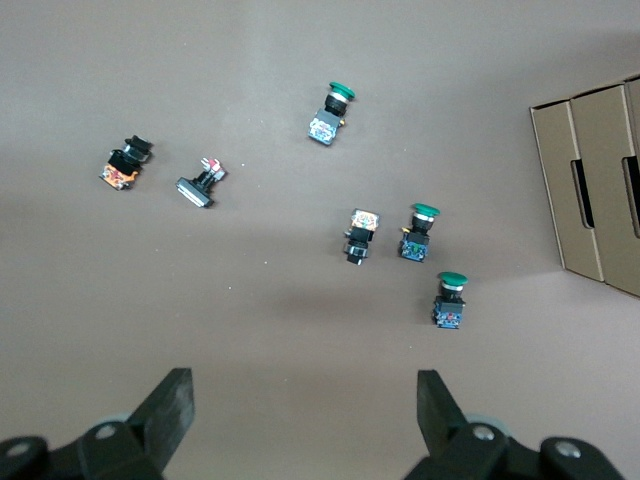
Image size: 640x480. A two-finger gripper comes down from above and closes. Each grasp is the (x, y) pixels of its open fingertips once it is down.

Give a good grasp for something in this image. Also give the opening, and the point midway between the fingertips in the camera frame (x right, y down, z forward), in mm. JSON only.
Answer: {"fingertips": [[428, 296], [467, 301]], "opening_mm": 58, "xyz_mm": [186, 85, 572]}

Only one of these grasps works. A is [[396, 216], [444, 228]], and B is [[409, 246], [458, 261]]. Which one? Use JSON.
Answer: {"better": "A", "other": "finger_hits_object"}

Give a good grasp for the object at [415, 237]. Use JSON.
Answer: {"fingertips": [[408, 260], [428, 201]]}

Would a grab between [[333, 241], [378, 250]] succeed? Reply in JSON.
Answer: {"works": true}

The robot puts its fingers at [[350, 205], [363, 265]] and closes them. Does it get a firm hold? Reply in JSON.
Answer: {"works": true}

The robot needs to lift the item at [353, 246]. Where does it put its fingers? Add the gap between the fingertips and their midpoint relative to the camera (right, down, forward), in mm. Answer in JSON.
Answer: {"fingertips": [[339, 230], [376, 242]], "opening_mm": 56, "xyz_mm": [52, -7, 558]}

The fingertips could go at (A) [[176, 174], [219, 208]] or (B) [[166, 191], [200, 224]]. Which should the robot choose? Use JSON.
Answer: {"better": "A", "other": "misses"}

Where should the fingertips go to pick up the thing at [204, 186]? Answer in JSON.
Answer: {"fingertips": [[189, 202], [223, 156]]}

